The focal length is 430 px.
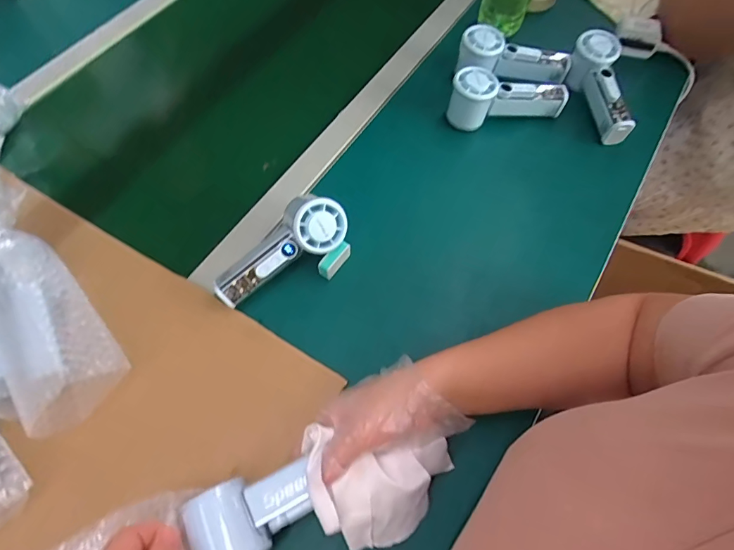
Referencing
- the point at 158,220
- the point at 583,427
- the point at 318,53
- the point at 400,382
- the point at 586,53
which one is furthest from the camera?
the point at 158,220

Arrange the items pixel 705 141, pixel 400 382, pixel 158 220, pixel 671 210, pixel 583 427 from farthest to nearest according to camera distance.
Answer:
pixel 158 220 → pixel 671 210 → pixel 705 141 → pixel 400 382 → pixel 583 427

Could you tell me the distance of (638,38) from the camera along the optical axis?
63.0cm

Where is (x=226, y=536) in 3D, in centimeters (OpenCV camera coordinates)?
(-10.1, 18.8, 31.1)

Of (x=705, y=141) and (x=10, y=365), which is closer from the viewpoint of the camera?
(x=10, y=365)

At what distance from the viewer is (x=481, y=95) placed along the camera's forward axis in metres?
0.53

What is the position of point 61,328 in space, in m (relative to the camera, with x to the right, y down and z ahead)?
(-0.277, 0.048, 0.400)

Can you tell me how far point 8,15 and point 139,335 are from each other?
745 millimetres

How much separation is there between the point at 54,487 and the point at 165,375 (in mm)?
128

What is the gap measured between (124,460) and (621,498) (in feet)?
1.34

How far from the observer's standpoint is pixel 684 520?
0.647ft

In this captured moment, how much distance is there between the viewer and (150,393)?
422mm

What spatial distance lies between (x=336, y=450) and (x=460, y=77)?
18.08 inches

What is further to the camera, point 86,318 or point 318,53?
point 318,53

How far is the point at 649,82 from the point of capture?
25.64 inches

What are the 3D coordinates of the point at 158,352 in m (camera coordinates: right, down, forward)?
(-0.206, 0.077, 0.434)

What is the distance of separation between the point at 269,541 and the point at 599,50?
669 mm

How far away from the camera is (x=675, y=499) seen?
205 millimetres

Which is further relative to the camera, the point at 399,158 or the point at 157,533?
the point at 399,158

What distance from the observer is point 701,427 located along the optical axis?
0.23m

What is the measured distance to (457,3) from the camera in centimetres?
76.3

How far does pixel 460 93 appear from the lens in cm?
53.9

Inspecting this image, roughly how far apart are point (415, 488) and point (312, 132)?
1.24m
